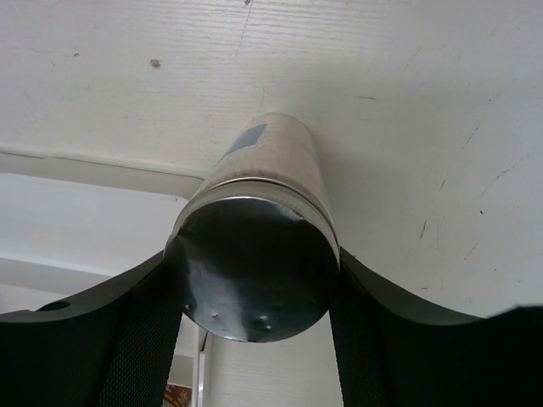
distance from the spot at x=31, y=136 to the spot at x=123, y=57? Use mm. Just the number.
100
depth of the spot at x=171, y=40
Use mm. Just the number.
214
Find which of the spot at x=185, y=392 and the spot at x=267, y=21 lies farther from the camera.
spot at x=185, y=392
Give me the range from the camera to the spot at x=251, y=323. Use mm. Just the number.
115
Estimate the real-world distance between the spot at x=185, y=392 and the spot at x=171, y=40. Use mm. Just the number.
304
